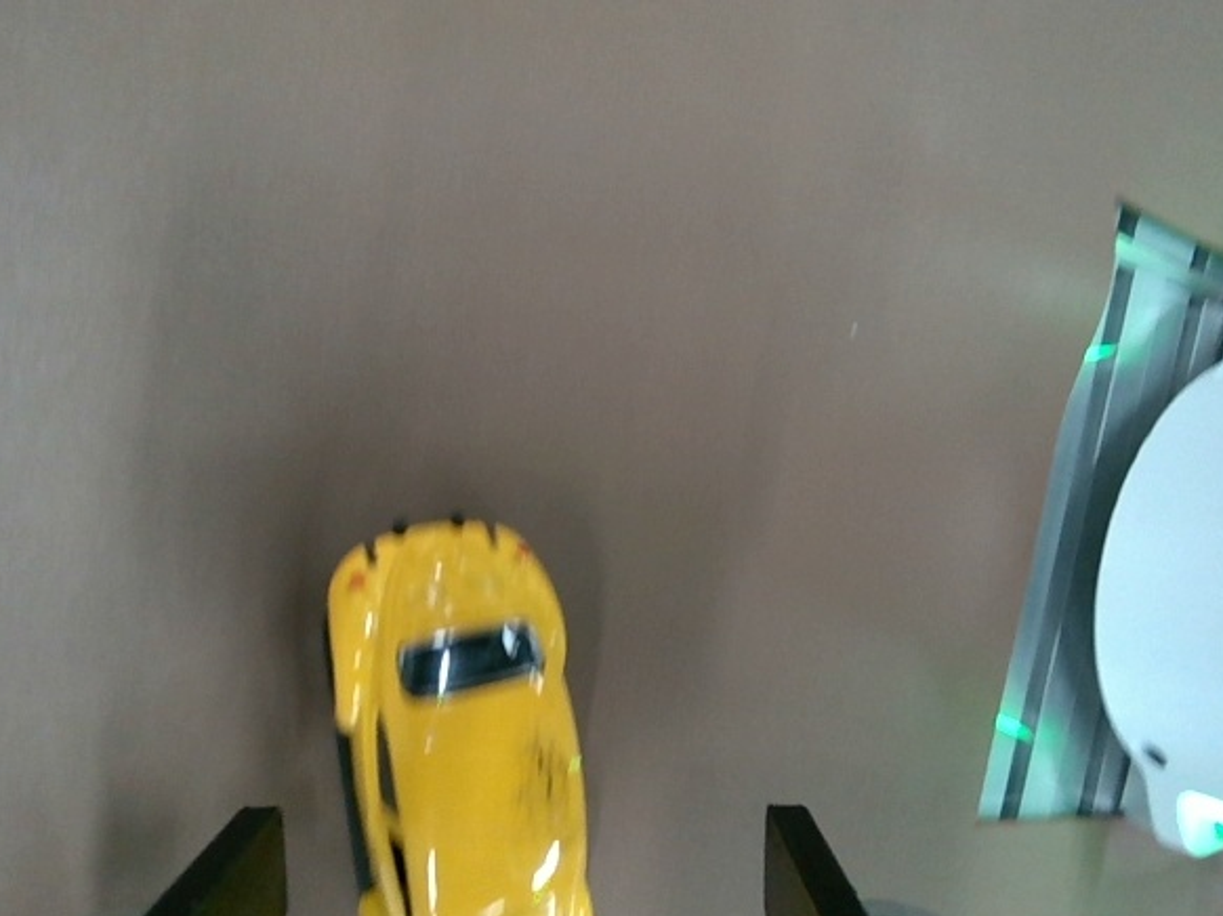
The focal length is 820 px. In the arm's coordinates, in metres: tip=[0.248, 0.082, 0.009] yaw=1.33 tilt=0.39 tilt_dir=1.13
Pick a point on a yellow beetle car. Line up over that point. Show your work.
Yellow beetle car: at (461, 767)
Where the gripper would land: (527, 821)
Error right in the image ≈ -0.017 m
Error up in the image ≈ 0.024 m
Image right, in the arm's axes = (cos(yaw), sin(yaw)) = (cos(1.33), sin(1.33)) = (0.238, 0.971)
Image up, in the arm's axes = (-sin(yaw), cos(yaw)) = (-0.971, 0.238)
Move = error right × image right + error up × image up = -0.017 × (0.238, 0.971) + 0.024 × (-0.971, 0.238) = (-0.027, -0.011) m
Target = tip + move = (0.248, 0.082) + (-0.027, -0.011) = (0.221, 0.071) m
Length of the move = √((-0.027)² + (-0.011)²) = 0.029 m
Lined up already (within 0.02 m)? 0.029 ≥ 0.02, so no
